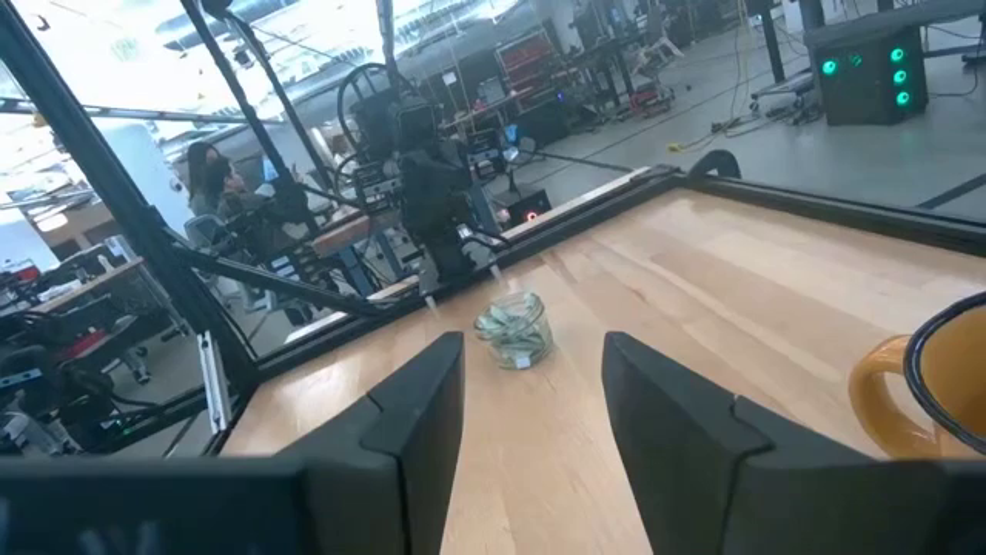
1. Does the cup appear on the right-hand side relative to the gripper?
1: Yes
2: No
1: Yes
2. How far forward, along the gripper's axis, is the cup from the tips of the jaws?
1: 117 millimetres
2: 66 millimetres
2: 66 millimetres
